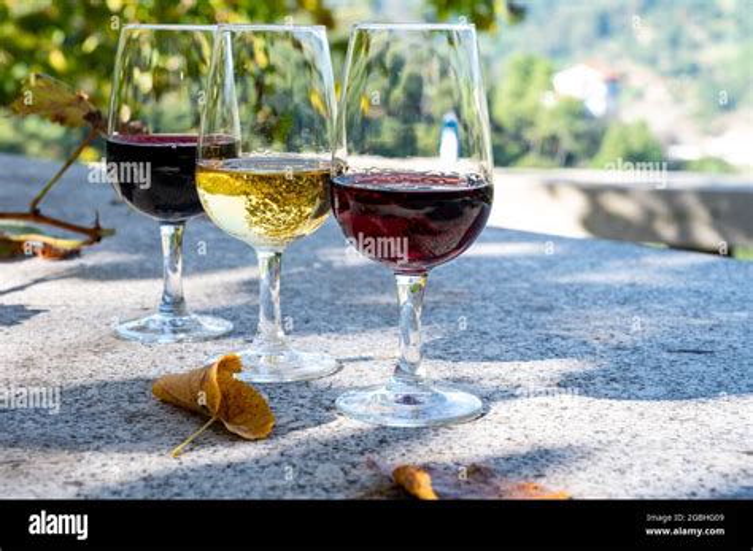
**i need the depth for the dried leaf near (458, 483)
No need to be exact.**
Approximately 67 centimeters.

**I'd like the distance from the camera to the golden white wine near (266, 197). No need to be exact.**
I'd say 80 centimeters.

**What's the camera's distance to the white wine glass near (270, 165)? No need to be exact.**
It's about 80 centimeters away.

**Length of the straight line joining the white wine glass near (270, 165) and the glass foot near (410, 405)? No need to be exact.**
My estimate is 13 centimeters.

**Report the depth value at the dark red wine near (410, 216). No need to be exact.**
I'd estimate 73 centimeters.

**What distance is the glass foot near (410, 405) from the camera at? No need to be exact.**
Depth: 76 centimeters.

